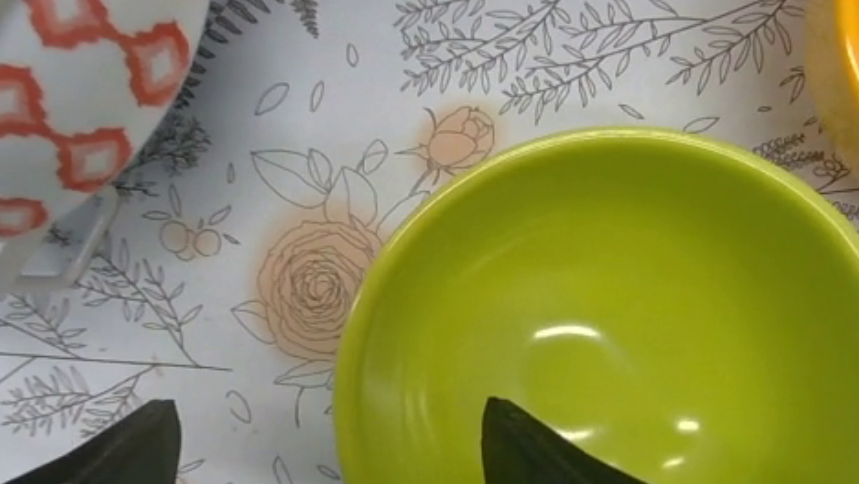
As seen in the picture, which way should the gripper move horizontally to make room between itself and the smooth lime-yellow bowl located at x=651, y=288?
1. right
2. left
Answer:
2
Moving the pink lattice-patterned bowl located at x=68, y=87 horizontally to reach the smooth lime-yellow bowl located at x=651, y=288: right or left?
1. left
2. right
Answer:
2
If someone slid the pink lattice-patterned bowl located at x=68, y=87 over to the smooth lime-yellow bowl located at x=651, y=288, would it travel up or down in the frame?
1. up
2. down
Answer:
2
